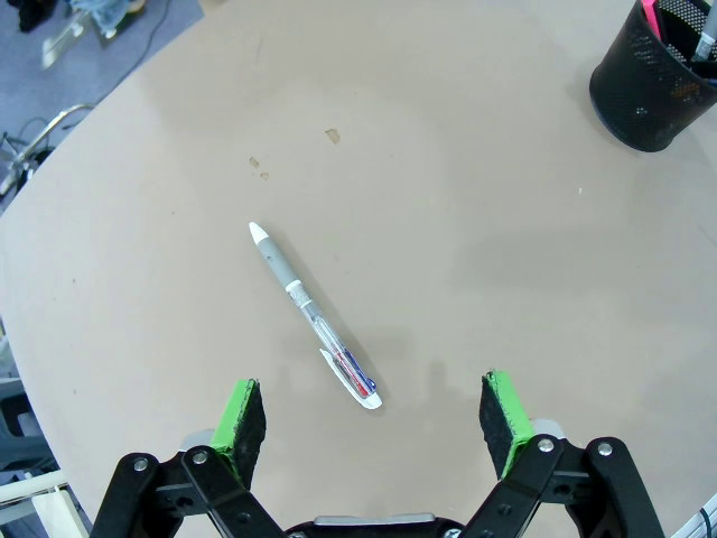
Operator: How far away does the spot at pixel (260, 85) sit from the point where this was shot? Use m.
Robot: Close to 0.276 m.
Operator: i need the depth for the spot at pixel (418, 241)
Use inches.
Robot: Around 9.7 in.
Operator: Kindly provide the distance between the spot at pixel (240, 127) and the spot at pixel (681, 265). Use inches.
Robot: Just about 13.0 in.
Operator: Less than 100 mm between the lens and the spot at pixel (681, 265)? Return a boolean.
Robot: False
